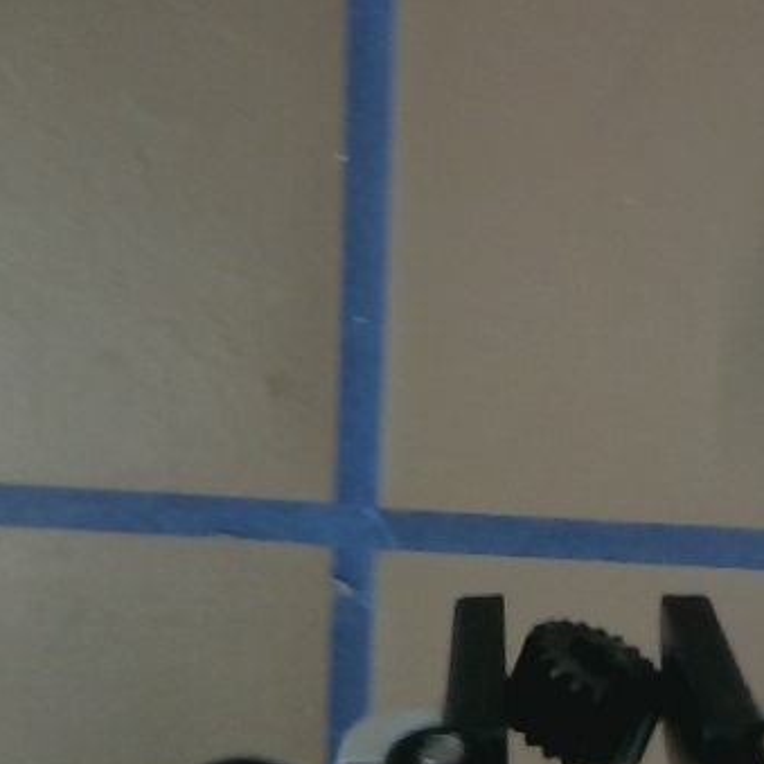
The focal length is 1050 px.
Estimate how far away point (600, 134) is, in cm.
22.0
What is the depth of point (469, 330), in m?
0.23
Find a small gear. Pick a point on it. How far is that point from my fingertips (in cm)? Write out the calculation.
Where the fingertips would meet: at (582, 661), depth ≈ 16.0 cm
Small gear: at (582, 695), depth ≈ 13.0 cm
Forward = object depth − fingertip depth = 13.0 − 16.0 = -3.0 cm
Right of the fingertips ≈ -0.2 cm
Down from the fingertips ≈ -0.7 cm
Straight-line distance = √(forward² + right² + down²) = √((-3.0)² + (-0.2)² + (-0.7)²) = 3.1 cm
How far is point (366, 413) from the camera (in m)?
0.23
